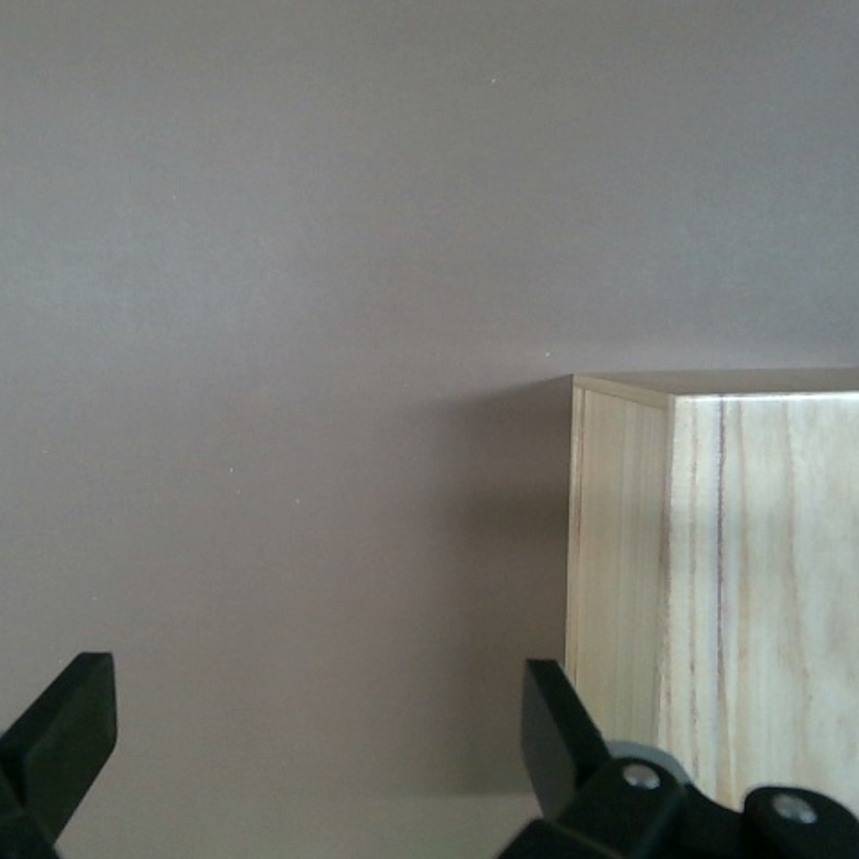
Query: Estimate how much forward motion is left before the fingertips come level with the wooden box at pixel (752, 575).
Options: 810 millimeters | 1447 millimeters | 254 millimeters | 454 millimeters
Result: 254 millimeters
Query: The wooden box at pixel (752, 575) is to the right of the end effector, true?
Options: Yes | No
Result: Yes
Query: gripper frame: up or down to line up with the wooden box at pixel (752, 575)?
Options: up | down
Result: down
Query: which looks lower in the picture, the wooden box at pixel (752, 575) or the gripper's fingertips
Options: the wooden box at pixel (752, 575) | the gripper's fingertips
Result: the gripper's fingertips
